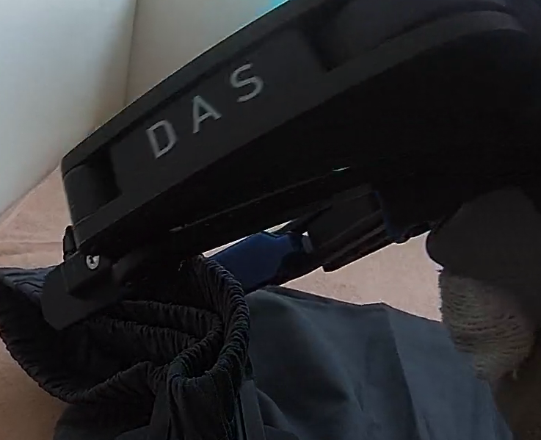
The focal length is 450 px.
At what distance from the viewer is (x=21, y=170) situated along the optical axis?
0.28m

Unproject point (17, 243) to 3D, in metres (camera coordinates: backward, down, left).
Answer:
(-0.240, 0.011, 0.150)

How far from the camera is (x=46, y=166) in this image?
32.7 cm

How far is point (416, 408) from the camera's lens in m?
0.17

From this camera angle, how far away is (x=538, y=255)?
0.09m

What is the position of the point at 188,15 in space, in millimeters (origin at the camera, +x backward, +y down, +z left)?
(-484, -240, 88)

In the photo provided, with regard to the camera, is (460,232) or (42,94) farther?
(42,94)

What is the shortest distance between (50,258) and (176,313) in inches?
5.48

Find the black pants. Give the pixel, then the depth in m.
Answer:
(333,377), 0.172 m

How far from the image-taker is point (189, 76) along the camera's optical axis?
95 mm

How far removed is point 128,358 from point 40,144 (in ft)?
0.76

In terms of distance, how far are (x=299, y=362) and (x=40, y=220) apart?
0.19 meters

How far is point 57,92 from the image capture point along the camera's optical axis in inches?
12.56

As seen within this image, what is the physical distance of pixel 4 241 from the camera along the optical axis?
23.7 cm

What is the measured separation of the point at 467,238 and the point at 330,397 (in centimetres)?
10.0

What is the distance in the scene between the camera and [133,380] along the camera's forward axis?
13.2 centimetres

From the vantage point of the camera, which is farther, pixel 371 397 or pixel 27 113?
pixel 27 113

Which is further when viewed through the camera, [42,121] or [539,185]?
[42,121]
